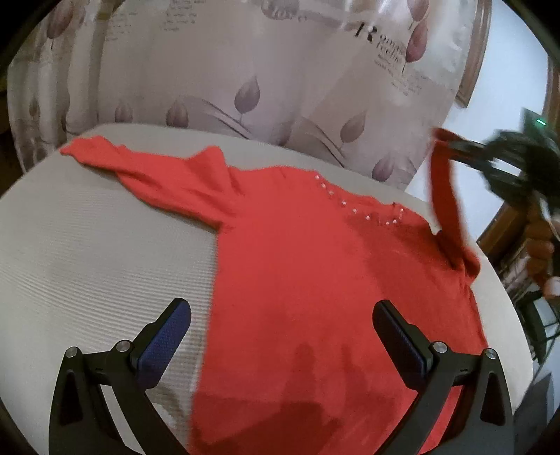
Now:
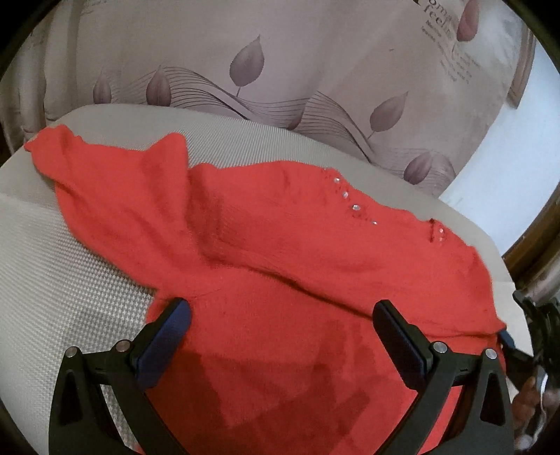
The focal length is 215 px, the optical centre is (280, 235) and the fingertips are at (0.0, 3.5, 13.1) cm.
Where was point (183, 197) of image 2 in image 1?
[228, 181]
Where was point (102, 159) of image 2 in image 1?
[155, 161]
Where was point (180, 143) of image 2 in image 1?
[218, 152]
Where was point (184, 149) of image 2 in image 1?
[222, 156]
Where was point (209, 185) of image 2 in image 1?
[237, 179]
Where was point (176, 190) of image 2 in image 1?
[223, 178]
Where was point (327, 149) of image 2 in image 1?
[309, 158]
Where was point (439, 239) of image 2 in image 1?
[400, 216]
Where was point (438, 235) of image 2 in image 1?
[399, 213]
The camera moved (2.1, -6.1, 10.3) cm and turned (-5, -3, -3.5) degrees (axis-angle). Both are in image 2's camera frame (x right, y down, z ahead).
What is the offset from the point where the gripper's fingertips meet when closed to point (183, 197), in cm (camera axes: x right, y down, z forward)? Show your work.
Same point in image 1: (228, 181)
Lens distortion: small
Corrected for the turn = (228, 181) rotated by (5, 3, 3.5) degrees = (243, 158)
Shift in x = 243 - 183 = 60 px
Pixels from centre = 243 - 280 = -37 px
Depth = (focal length * move right - pixels from centre * move ahead) / shift = (215 * 2.1 - (-37) * 10.3) / 60 = (451.5 - (-381.1)) / 60 = 832.6 / 60 = 13.9 cm
Right of the camera: about -6.8 cm
Down from the camera: about -2.7 cm
Offset = (right, down, depth) - fingertips = (-6.8, -2.7, 13.9) - (0.0, 3.5, 13.1) = (-6.8, -6.2, 0.8) cm
If I closed now, would that point be between the fingertips? no
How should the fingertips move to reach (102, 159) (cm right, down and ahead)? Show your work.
Same point in image 1: (155, 161)
Lens distortion: too large to triangulate
Depth by eye: about 15.0 cm
Right of the camera: about -17.9 cm
Down from the camera: about -7.6 cm
Offset = (right, down, depth) - fingertips = (-17.9, -7.6, 15.0) - (0.0, 3.5, 13.1) = (-17.9, -11.1, 1.9) cm
If I closed now, would that point be between the fingertips? no
